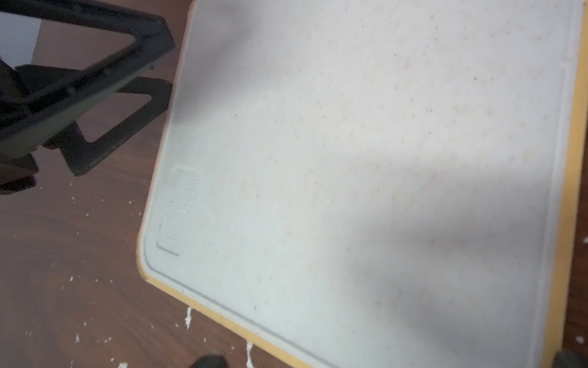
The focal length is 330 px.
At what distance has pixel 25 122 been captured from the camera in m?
0.165

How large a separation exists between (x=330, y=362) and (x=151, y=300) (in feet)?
0.508

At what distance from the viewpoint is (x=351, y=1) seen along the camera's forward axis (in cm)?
15.9

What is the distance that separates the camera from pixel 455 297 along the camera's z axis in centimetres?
10.7

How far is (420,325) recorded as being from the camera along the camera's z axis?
11.4 cm

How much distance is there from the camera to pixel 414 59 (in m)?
0.130

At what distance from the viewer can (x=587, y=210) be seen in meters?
0.083

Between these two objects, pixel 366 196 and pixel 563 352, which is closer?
pixel 563 352

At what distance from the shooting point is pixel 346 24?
15.8cm

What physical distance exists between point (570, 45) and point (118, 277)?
1.032ft

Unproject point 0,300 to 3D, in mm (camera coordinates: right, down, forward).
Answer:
(-323, 123, 479)

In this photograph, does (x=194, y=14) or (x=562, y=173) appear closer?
(x=562, y=173)

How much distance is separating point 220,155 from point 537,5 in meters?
0.177

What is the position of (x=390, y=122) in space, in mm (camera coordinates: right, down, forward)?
(41, -24, 134)

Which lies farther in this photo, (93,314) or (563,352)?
(93,314)

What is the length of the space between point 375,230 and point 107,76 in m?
0.146

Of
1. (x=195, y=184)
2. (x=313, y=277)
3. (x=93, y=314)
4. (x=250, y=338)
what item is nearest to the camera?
(x=313, y=277)

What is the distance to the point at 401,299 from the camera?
12.1 cm

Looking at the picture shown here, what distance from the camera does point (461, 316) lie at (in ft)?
0.342

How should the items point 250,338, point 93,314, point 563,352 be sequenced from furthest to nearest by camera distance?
point 93,314 > point 250,338 > point 563,352

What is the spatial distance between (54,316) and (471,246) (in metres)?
0.382

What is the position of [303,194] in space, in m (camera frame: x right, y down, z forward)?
(0.006, 0.005, 0.163)

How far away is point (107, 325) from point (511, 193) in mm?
296
